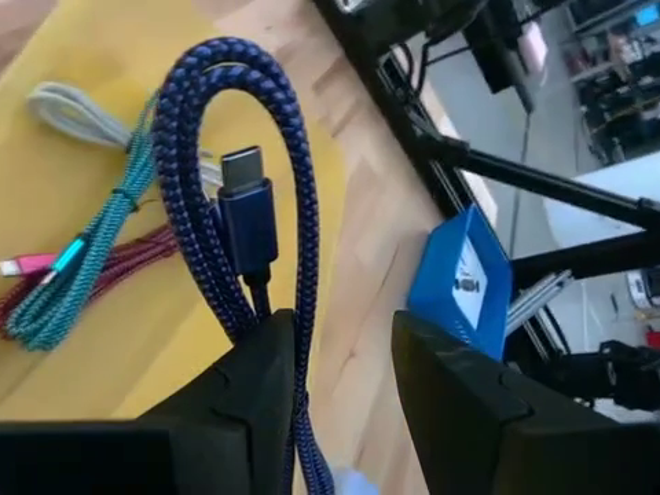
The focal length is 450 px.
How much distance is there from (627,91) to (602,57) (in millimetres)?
360

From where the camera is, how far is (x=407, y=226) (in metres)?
0.499

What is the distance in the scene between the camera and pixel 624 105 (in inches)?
154.98

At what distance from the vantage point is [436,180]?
0.547 metres

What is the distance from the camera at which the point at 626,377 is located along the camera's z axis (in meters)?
0.675

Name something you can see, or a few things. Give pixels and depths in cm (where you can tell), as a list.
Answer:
- plug (249,227): 8.8 cm
- dark blue braided cord (226,165)

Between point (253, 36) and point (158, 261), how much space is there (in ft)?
0.745

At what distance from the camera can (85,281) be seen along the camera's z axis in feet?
0.615

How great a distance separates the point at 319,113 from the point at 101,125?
0.233 meters

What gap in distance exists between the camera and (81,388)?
0.695 ft

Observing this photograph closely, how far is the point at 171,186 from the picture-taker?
7.7 centimetres

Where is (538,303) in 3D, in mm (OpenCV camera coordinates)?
(265, 71, 581)

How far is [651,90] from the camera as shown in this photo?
12.491 ft

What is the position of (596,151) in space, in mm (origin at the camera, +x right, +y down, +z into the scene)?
(2413, -868, 4167)

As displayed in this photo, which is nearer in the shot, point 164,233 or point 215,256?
point 215,256

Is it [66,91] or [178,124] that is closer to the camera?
[178,124]

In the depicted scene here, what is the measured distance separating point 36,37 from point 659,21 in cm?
471.5

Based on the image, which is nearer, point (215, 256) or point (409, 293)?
point (215, 256)
